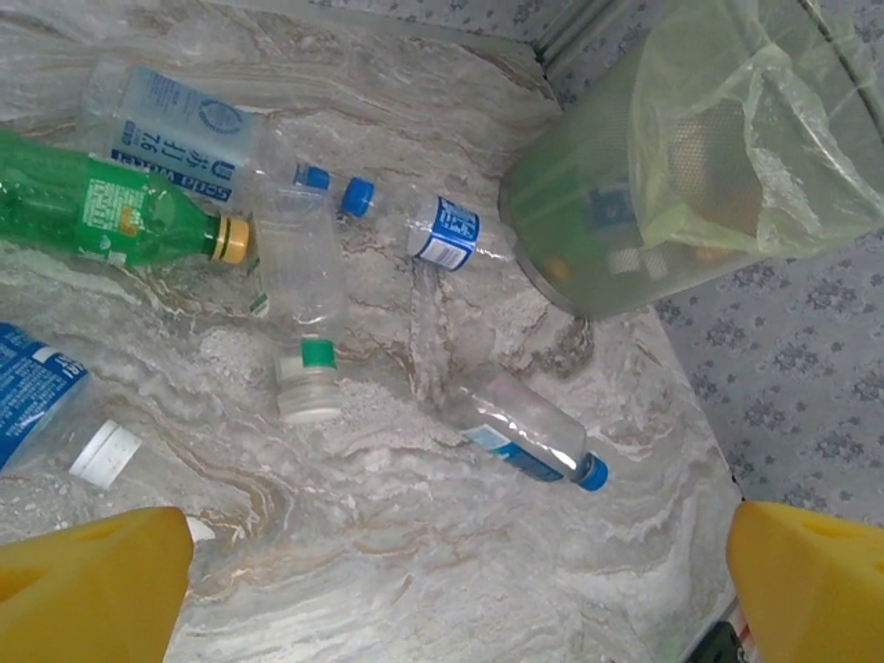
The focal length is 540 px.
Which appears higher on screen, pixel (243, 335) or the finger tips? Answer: Pixel (243, 335) is higher in the image.
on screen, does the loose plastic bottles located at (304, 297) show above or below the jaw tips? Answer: In the image, the loose plastic bottles located at (304, 297) is above the jaw tips.
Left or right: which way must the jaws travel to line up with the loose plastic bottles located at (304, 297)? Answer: I'd say left.
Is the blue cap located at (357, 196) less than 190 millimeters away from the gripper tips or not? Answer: nope
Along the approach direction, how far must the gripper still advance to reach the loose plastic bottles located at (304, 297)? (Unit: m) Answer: 0.26 meters ahead.
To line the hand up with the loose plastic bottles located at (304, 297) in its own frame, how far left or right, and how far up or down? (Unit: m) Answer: Move 0.10 meters left and 0.06 meters down.
